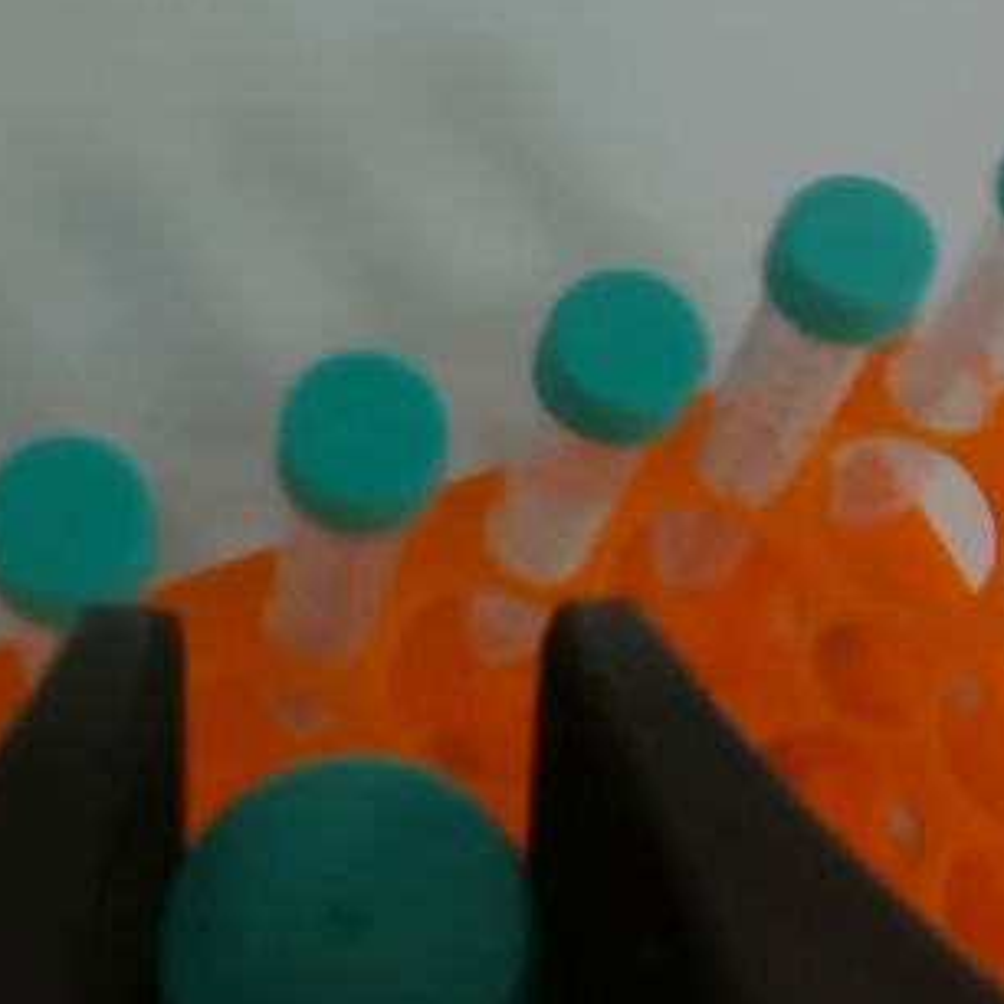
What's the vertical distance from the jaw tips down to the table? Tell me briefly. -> The drop is 216 millimeters.
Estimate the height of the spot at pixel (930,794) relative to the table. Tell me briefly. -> Its height is 38 millimeters.
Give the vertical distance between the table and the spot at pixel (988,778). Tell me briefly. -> Its height is 34 millimeters.
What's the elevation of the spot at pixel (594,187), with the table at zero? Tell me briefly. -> It's 0 millimeters up.
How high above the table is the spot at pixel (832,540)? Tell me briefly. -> Its height is 39 millimeters.
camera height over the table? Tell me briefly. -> It's 336 millimeters up.
